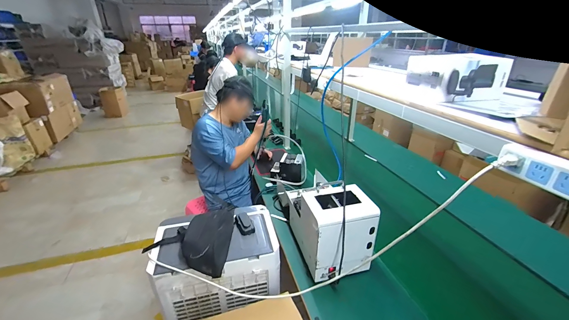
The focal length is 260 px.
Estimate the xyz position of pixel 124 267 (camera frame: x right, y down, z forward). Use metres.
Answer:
(-1.340, 0.905, 2.160)

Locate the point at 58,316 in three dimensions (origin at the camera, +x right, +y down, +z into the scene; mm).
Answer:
(-1500, 1041, 1712)

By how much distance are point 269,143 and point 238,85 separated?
2.143 ft

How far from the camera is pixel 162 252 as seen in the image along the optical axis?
91.4 cm

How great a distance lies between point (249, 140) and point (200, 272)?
39.24 inches

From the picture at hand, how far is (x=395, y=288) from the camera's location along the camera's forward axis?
36.26 inches

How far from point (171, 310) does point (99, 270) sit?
169.0 cm

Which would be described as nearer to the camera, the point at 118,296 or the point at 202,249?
the point at 202,249

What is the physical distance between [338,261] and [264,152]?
120.1 centimetres

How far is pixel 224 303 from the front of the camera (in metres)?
0.98

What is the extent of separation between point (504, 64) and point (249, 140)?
1.32m

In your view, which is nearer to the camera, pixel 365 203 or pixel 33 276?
pixel 365 203

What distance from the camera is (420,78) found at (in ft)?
2.50

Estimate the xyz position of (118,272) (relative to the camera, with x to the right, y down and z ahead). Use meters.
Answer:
(-1.362, 0.921, 2.109)

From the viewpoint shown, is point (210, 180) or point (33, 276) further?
point (33, 276)

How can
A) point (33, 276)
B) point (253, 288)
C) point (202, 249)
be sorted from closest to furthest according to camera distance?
point (202, 249) < point (253, 288) < point (33, 276)

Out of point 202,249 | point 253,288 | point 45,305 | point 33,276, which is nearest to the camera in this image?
point 202,249

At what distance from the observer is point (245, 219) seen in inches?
40.92

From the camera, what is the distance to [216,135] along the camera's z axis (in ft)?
5.41

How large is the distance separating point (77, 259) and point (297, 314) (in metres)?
2.36

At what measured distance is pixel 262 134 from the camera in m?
1.75

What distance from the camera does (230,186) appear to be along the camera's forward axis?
1.83m

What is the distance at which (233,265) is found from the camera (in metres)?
0.89
